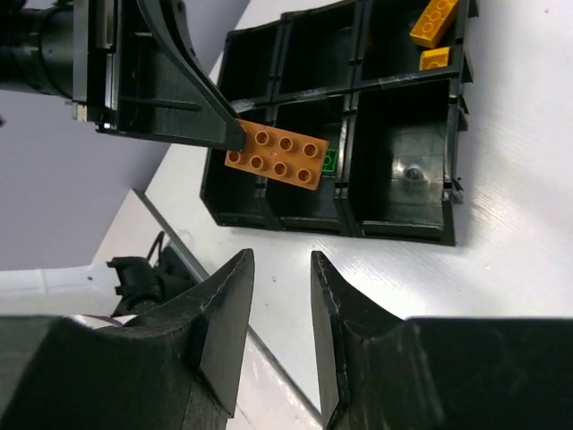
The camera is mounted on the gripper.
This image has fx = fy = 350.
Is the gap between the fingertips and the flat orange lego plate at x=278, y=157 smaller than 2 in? nope
